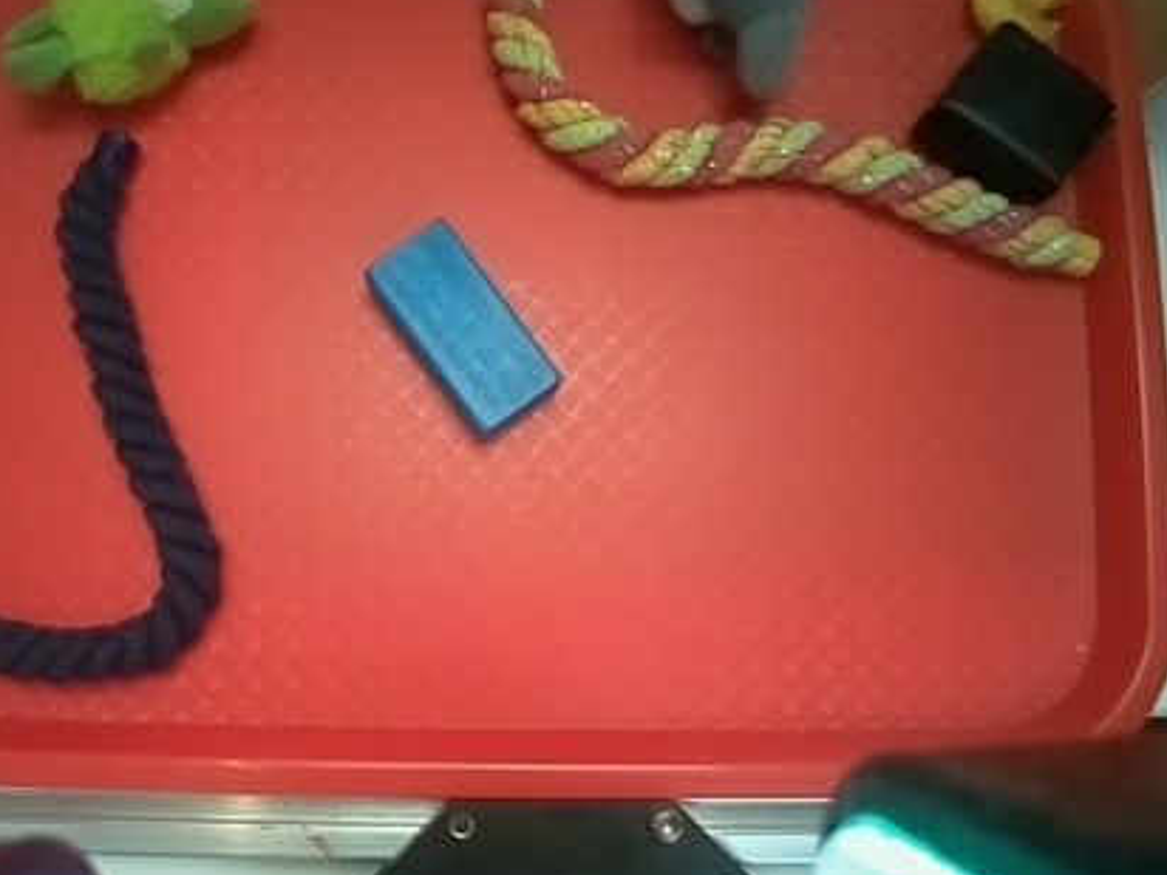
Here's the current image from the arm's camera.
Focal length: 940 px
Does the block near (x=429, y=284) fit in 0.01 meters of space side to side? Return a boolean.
false

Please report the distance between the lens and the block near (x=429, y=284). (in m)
0.282 meters

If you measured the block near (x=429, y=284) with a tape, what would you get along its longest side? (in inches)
2.4 inches

